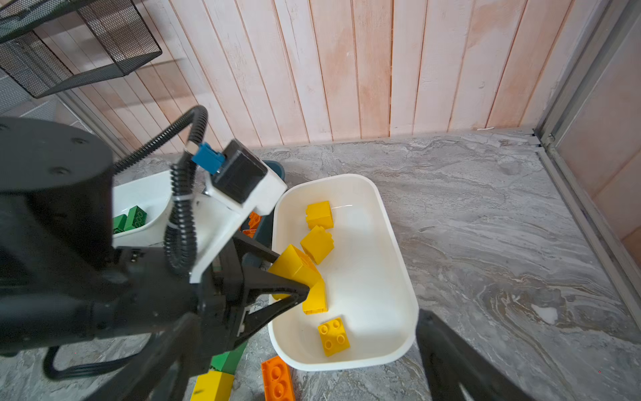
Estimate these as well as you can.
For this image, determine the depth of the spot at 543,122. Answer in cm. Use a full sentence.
Relative to the camera, the spot at 543,122 sits at a depth of 42 cm.

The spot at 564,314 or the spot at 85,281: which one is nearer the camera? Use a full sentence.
Of the spot at 564,314 and the spot at 85,281, the shallower in depth is the spot at 85,281.

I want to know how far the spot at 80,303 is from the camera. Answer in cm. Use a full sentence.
From where the picture was taken, the spot at 80,303 is about 13 cm away.

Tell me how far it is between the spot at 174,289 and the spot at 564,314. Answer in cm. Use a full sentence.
The spot at 174,289 and the spot at 564,314 are 39 cm apart.

